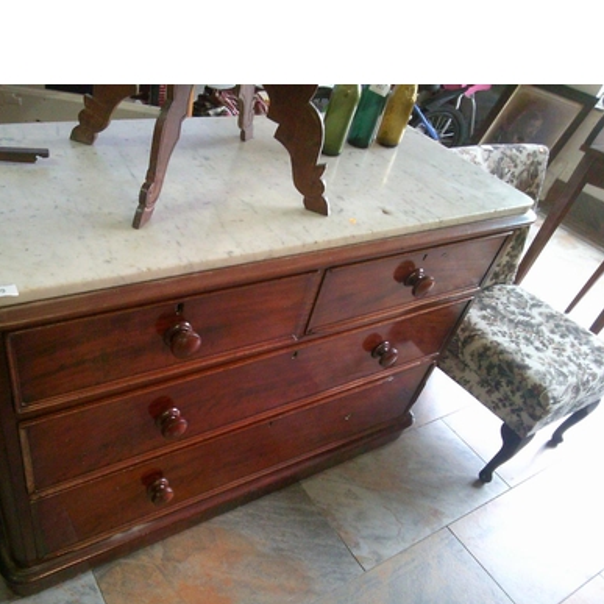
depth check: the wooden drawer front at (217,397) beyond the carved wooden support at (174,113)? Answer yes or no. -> yes
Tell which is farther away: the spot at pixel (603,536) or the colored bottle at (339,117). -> the spot at pixel (603,536)
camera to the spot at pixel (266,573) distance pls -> roughly 5.9 ft
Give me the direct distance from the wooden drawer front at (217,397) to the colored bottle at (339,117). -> roughly 2.1 ft
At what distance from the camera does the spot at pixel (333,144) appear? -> roughly 5.0 ft
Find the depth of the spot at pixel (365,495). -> roughly 6.7 ft
